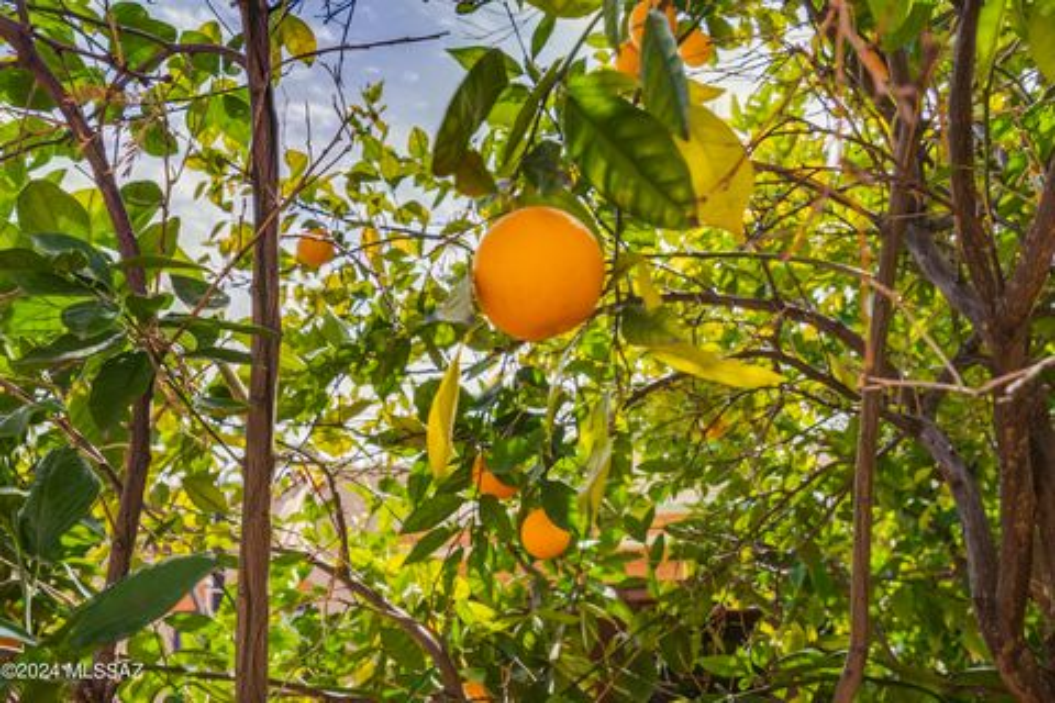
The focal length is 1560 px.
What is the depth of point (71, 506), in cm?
107.6
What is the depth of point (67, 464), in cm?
109.0
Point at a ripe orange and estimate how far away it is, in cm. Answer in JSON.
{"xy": [537, 273], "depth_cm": 89.7}
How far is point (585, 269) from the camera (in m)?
0.907
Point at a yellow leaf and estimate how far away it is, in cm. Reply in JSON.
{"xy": [713, 365], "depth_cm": 81.1}
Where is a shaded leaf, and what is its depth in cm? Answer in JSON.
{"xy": [135, 600], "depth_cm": 92.3}
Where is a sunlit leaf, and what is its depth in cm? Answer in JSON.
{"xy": [627, 154], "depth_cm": 80.8}
